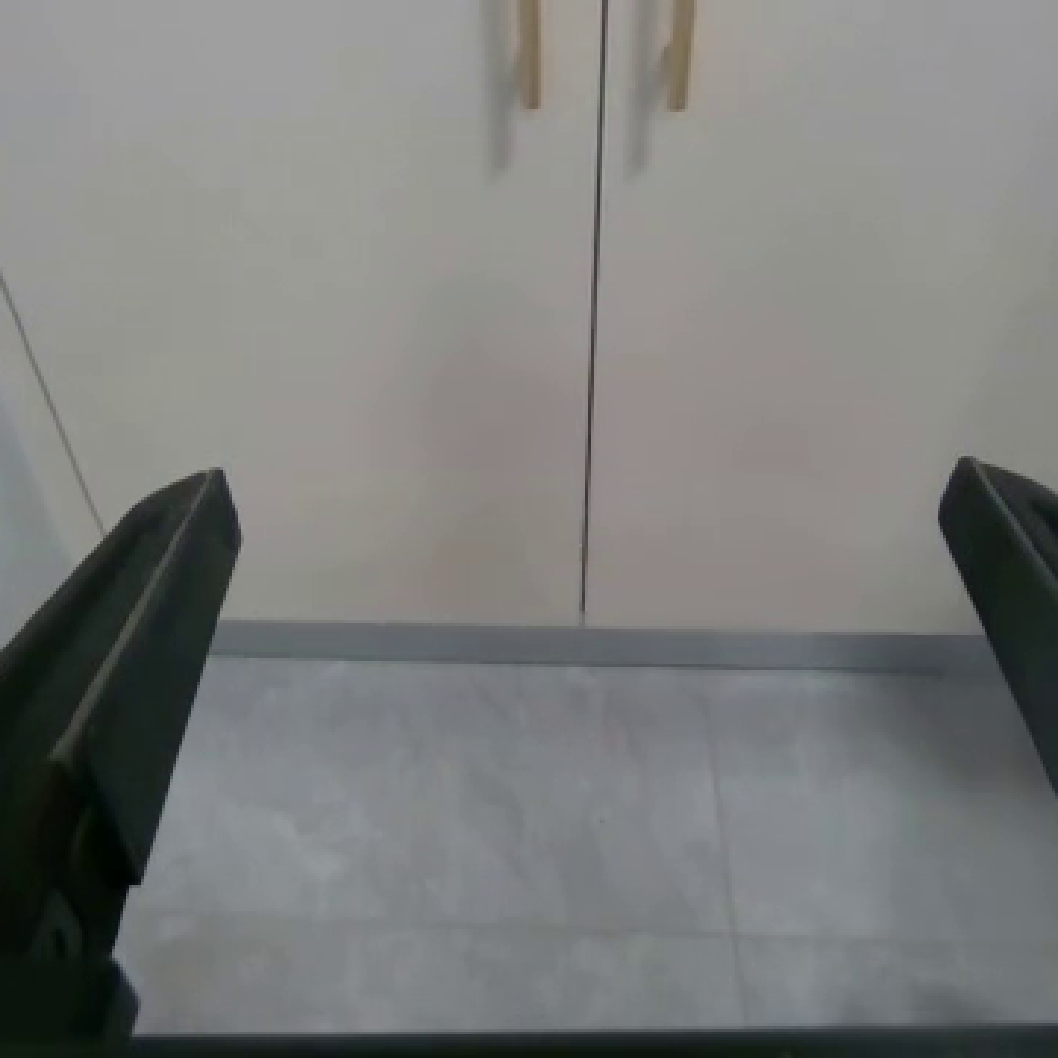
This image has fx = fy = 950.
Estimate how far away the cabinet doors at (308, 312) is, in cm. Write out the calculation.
Physical size ≈ 39.2 cm
Endpoints: (19, 312), (589, 312)
Size in the image = 589 − 19 = 570 px
Depth = focal length × physical size / size in the image = 950 × 39.2 / 570 = 65.3 cm
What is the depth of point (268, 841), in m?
0.842
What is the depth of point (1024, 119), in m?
0.543
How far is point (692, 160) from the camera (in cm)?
56.8
